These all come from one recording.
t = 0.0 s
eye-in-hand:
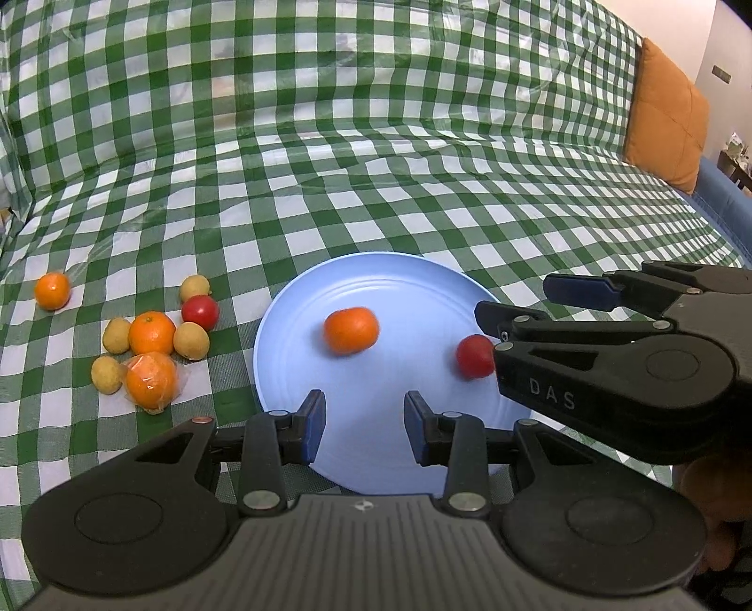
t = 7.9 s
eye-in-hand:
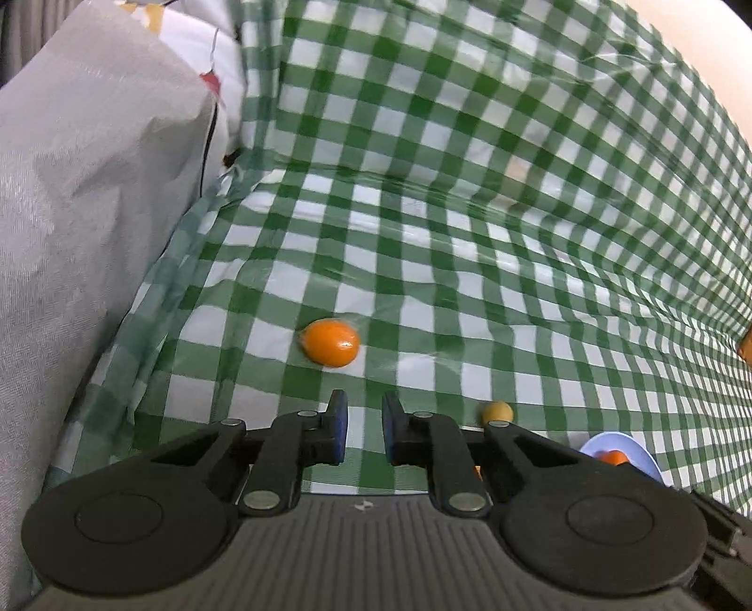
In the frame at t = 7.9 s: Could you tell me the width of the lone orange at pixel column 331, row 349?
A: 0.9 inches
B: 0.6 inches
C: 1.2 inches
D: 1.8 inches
D: 1.8 inches
